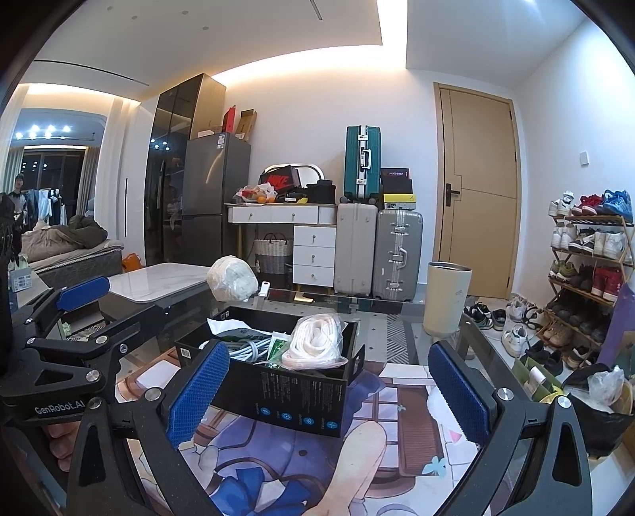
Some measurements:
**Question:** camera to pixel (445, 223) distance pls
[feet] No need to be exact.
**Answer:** 7 feet

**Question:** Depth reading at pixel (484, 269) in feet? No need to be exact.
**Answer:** 7 feet

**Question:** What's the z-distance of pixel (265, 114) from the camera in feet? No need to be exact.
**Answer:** 7 feet

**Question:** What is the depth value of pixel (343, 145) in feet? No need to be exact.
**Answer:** 7 feet

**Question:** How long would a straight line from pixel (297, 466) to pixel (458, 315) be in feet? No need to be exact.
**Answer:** 1 foot

